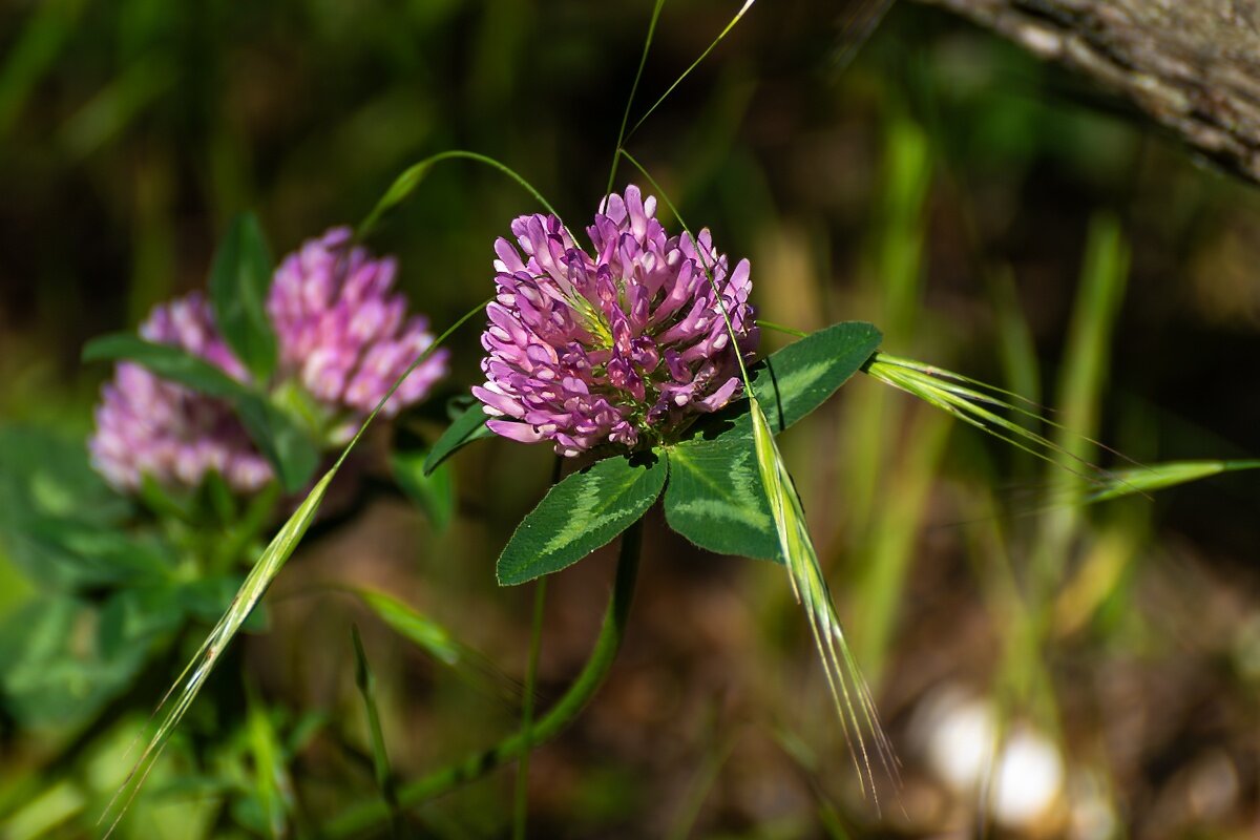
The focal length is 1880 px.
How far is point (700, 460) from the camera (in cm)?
18.4
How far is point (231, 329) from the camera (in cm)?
23.1
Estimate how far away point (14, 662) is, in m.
0.26
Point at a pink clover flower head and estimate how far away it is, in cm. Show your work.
Position in the image: (611, 332)
Opposite edges: (473, 390), (750, 289)
Apparent size = sqrt((750 - 473)^2 + (390 - 289)^2) = 295 px
Real size ≈ 2.8 cm
Depth = focal length * real size / apparent size = 1880 * 2.8 / 295 = 17.8 cm
